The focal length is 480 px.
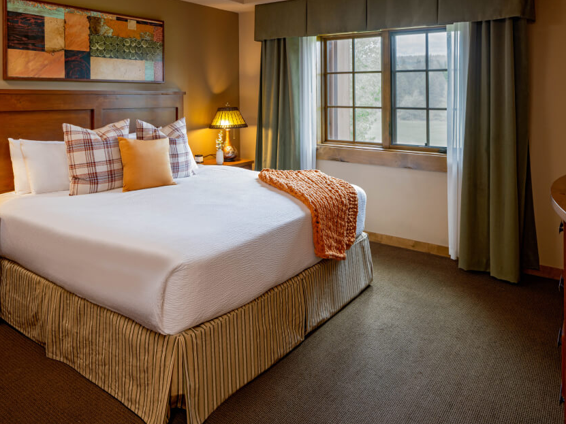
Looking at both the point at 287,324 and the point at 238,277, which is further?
the point at 287,324

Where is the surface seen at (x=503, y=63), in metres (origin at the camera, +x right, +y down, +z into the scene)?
(1.56, -1.05, 3.40)

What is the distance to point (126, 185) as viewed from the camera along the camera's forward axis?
124 inches

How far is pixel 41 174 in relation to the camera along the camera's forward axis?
304cm

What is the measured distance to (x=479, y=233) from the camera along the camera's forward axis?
369 centimetres

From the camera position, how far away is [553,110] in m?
3.40

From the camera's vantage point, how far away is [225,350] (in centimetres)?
211

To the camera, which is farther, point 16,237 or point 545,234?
point 545,234

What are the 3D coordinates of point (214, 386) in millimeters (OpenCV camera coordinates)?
(-295, 750, 2064)

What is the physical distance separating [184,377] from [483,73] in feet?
9.58

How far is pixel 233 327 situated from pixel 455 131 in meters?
2.51

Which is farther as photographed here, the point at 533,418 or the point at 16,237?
the point at 16,237

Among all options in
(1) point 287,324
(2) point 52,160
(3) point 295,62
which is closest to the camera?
(1) point 287,324

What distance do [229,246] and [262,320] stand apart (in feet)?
1.48

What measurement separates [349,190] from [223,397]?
153 cm

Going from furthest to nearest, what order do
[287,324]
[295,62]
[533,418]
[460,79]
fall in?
1. [295,62]
2. [460,79]
3. [287,324]
4. [533,418]

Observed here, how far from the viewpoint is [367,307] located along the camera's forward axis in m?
3.11

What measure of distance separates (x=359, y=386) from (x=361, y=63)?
309cm

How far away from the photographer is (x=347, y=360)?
8.24ft

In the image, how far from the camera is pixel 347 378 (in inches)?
92.4

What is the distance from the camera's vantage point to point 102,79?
3.76 metres

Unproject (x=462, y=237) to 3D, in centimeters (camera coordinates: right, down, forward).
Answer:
(138, 19, 371)

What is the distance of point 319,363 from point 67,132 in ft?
6.87
